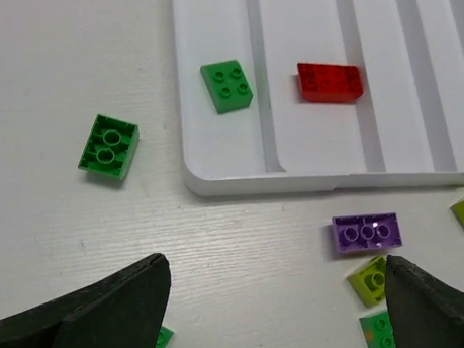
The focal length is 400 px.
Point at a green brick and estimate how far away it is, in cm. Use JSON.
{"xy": [226, 85], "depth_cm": 35.1}
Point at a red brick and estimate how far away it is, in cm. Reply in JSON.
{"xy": [330, 82], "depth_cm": 37.8}
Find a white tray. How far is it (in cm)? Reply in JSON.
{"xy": [307, 135], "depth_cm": 38.1}
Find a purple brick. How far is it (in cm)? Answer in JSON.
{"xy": [367, 233], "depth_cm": 35.9}
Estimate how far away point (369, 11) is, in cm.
44.5
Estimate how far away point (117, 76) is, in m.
0.347
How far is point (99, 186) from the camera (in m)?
0.319
